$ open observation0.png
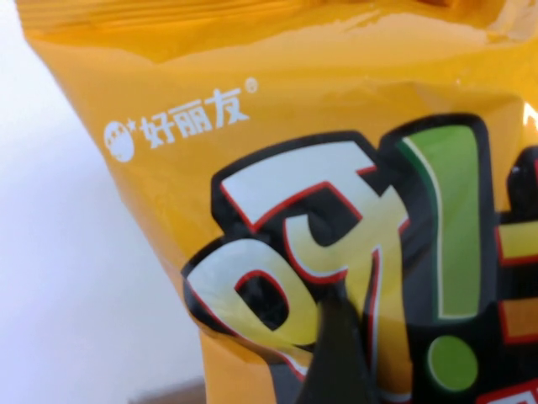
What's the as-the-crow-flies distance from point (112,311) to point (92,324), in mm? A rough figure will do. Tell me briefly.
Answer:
I get 17 millimetres.
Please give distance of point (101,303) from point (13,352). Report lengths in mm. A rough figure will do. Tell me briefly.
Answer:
Estimated: 70 millimetres.
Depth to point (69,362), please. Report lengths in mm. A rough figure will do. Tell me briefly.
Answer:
About 351 millimetres from the camera.
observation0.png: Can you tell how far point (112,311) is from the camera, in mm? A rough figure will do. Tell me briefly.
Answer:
336 millimetres or so.
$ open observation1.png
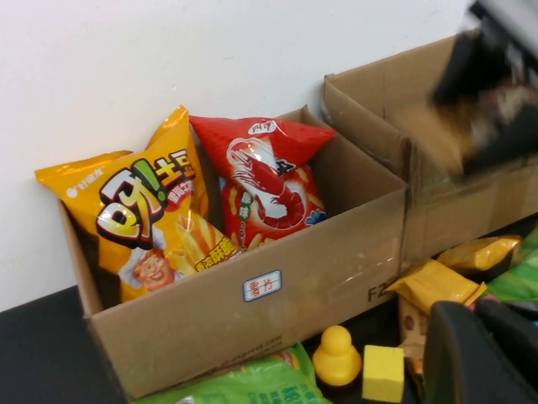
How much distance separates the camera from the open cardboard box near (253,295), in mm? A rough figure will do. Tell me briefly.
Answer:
I'd estimate 460 millimetres.
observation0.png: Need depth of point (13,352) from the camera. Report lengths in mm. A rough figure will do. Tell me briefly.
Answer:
339 millimetres.
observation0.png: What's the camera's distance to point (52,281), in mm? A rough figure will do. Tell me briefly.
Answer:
That's 314 millimetres.
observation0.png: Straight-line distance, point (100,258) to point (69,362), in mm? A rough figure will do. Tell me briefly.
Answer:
Approximately 91 millimetres.
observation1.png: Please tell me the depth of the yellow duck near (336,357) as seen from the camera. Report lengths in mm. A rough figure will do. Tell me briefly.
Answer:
The depth is 505 millimetres.
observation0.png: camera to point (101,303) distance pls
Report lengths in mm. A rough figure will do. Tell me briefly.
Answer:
331 millimetres from the camera.
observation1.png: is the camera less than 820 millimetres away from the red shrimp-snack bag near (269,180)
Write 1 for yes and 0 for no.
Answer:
1
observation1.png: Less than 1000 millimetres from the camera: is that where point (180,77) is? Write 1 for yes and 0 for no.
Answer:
1
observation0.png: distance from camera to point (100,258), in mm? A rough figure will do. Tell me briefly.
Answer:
312 millimetres from the camera.
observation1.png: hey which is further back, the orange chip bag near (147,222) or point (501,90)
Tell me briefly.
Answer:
It's the orange chip bag near (147,222).
